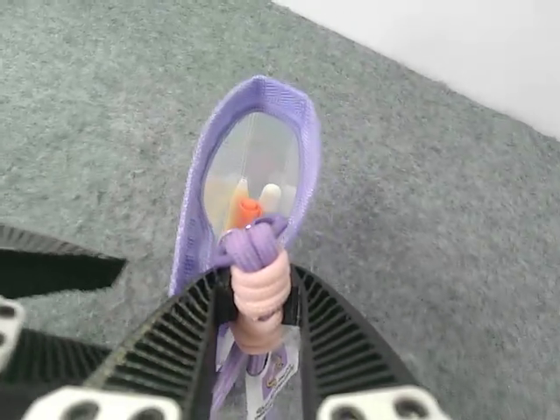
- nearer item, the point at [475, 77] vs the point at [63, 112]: the point at [63, 112]
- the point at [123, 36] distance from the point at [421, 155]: 356 mm
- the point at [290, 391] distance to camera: 313 mm
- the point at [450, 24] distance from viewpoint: 426 mm
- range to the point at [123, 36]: 446 mm
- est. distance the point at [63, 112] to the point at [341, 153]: 281 mm
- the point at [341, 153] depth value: 417 mm
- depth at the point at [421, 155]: 429 mm
